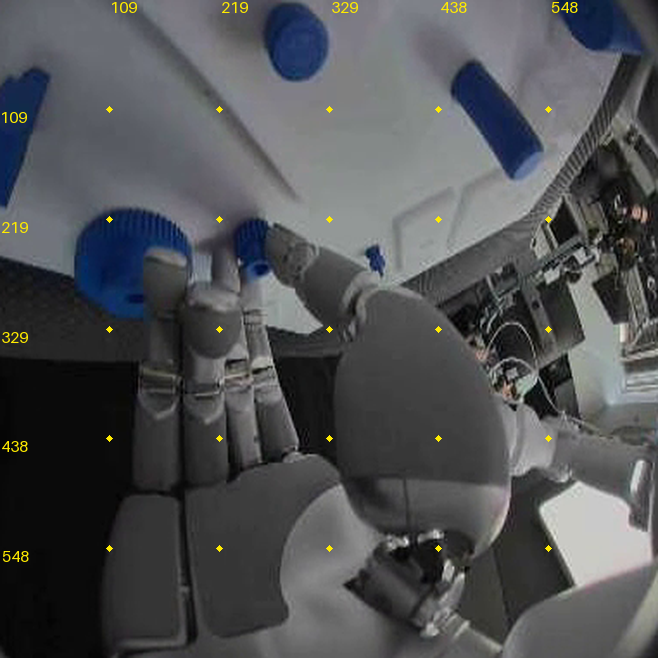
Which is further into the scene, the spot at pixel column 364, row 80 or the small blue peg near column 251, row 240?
The small blue peg near column 251, row 240, I'd say.
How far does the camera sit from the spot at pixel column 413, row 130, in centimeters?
Depth: 8.9 cm.
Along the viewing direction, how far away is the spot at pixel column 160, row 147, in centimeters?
It's about 5.9 cm away.
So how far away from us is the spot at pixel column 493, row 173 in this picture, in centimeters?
The spot at pixel column 493, row 173 sits about 15.1 cm away.
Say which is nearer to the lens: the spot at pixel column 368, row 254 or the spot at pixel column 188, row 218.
That would be the spot at pixel column 188, row 218.
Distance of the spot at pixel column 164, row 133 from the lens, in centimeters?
About 5.6 cm from the camera.
